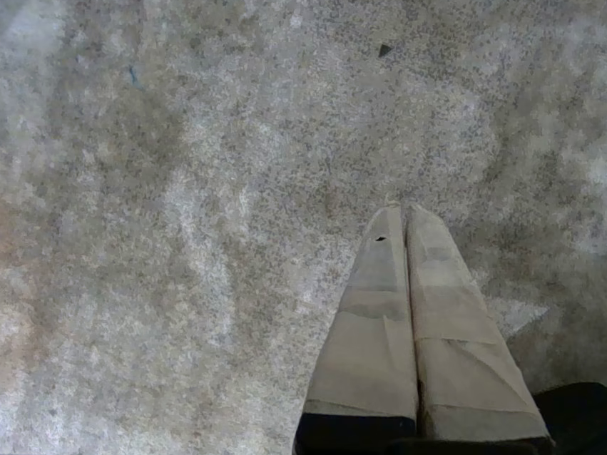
<question>Is the point at <262, 162> less than 0.2 meters out from the lens? Write 1 for yes and 0 for no.</question>
<answer>0</answer>
<question>How far off is the point at <307, 195> from whoever took this picture?</question>
<answer>Close to 0.489 meters.</answer>
<question>For this image, determine the depth of the point at <398, 191>.</question>
<answer>Somewhere near 0.475 meters.</answer>
<question>I'm checking: the point at <481, 157> further than 0.88 meters from the camera? Write 1 for yes and 0 for no.</question>
<answer>0</answer>
<question>please estimate depth for the point at <275, 49></question>
<answer>Somewhere near 0.463 meters.</answer>
<question>Along the viewing direction, how far away is the point at <404, 12>?</question>
<answer>The depth is 0.438 meters.</answer>
<question>Find the distance between the point at <312, 131> and the camera.</question>
<answer>About 0.475 meters from the camera.</answer>
<question>How far apart are the point at <275, 49> and the point at <262, 162> in real space, point to point?</question>
<answer>Around 0.111 meters, point to point.</answer>
